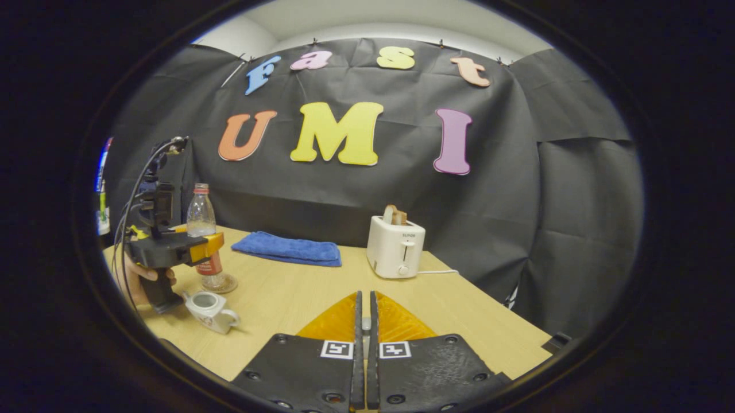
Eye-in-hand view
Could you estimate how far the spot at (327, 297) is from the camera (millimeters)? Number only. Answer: 378
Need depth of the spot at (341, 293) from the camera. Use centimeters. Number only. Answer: 40
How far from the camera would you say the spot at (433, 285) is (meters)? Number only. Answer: 0.44
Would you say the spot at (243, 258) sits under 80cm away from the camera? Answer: yes
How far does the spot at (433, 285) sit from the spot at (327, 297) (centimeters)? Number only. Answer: 27
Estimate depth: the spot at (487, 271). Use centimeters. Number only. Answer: 61
